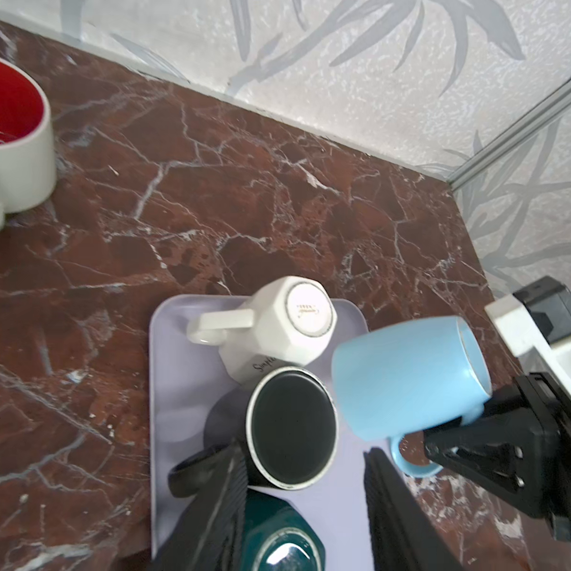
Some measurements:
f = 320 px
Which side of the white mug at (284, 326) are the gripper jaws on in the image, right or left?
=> Right.
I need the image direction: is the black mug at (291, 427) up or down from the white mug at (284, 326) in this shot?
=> Down.
